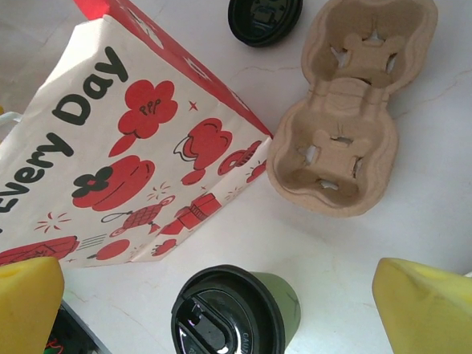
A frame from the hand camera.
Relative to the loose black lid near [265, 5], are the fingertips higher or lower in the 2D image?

lower

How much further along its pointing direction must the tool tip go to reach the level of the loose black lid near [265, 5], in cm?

36.2

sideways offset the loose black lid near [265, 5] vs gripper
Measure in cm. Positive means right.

+5.8

